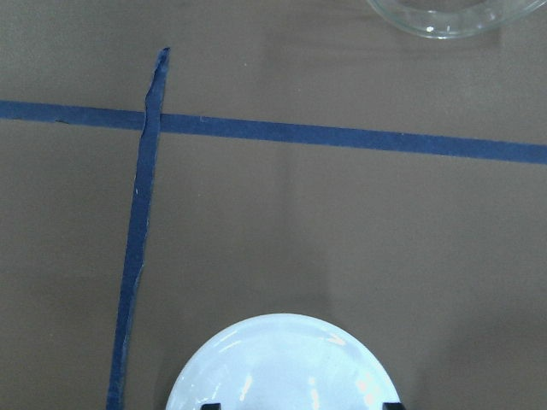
So how far away from us is the point at [220, 220] in this picture?
[A] 540mm
[B] 121mm
[C] 328mm
[D] 199mm
D
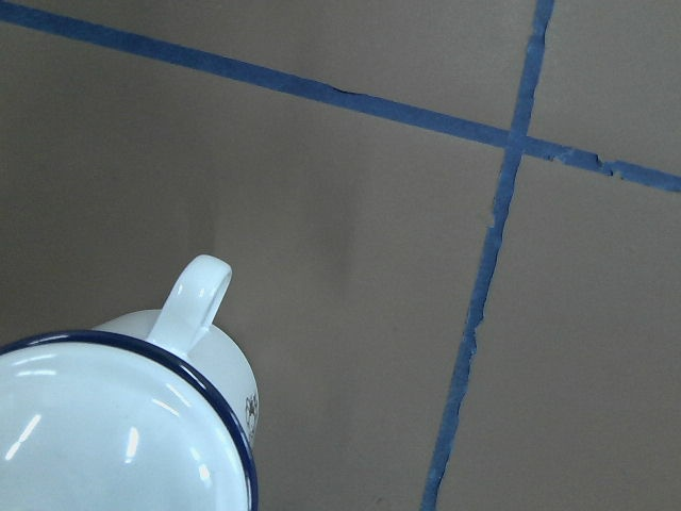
So how far away from us is the point at [145, 181] in this picture?
[A] 127mm
[B] 248mm
B
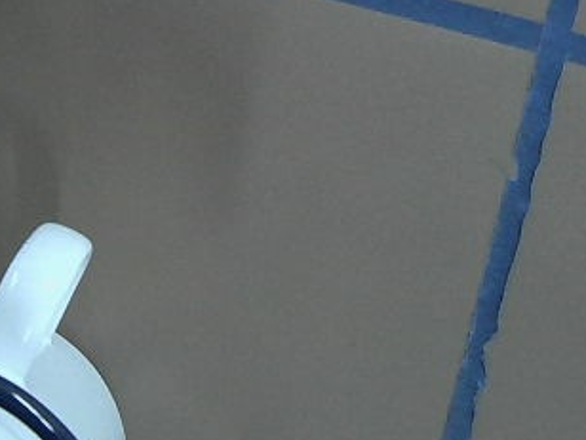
So how far away from us is the point at [415, 322] in this picture?
[A] 1689mm
[B] 291mm
[C] 940mm
[D] 523mm
B
